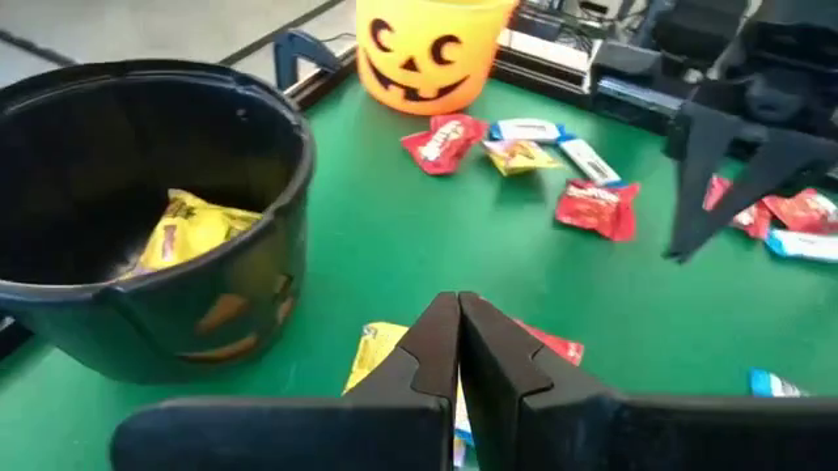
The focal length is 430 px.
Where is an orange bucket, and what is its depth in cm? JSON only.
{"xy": [426, 52], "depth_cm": 42.0}
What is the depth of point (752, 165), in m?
0.209
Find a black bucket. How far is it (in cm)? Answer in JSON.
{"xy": [156, 196], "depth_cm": 31.0}
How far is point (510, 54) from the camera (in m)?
0.611
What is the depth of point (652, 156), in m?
0.510
